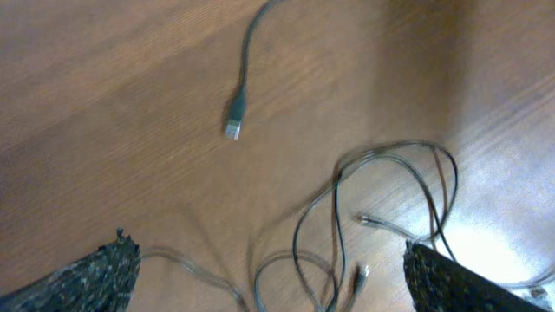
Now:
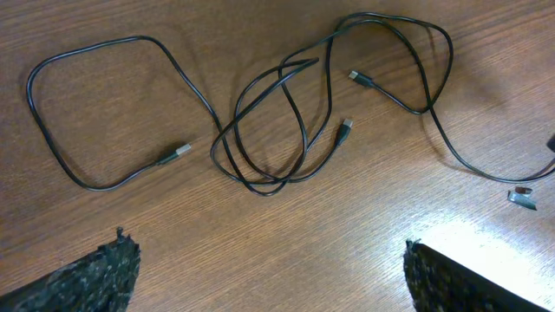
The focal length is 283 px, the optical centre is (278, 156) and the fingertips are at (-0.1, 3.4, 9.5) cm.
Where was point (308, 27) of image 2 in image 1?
[311, 178]
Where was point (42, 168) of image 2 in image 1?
out of view
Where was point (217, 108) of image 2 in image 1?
[237, 285]
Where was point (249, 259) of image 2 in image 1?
out of view
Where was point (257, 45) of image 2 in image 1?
[265, 210]
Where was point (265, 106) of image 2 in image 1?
[282, 273]
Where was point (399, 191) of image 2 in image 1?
out of view
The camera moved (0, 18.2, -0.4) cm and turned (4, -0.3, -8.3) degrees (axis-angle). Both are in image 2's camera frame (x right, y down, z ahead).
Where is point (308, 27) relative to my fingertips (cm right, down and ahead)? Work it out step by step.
In image 1: (311, 178)
Lens distortion: small
Corrected for the turn = (311, 178) rotated by (-4, 0.3, 8.3) degrees = (308, 203)
Parallax in y = 203 − 27 = 176 px
Pixels from centre = 203 − 156 = 47 px
Depth = (focal length × move down − pixels from centre × move ahead) ÷ parallax = (283 × 18.2 − 47 × (-0.4)) ÷ 176 = (5150.6 − (-18.8)) ÷ 176 = 5169.4 ÷ 176 = 29.4 cm
Right of the camera ≈ 3.2 cm
Down from the camera ≈ -13.6 cm
From the fingertips = (right, down, depth) − fingertips = (3.2, -13.6, 29.4) − (-0.1, 3.4, 9.5) = (3.3, -17.0, 19.9) cm
Between the fingers? no
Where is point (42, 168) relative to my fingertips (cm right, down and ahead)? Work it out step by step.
In image 1: out of view, so can't triangulate
Depth ≈ 23.6 cm
Right of the camera ≈ -20.0 cm
Down from the camera ≈ 1.0 cm
From the fingertips = (right, down, depth) − fingertips = (-20.0, 1.0, 23.6) − (-0.1, 3.4, 9.5) = (-19.9, -2.4, 14.1) cm
Between the fingers? no
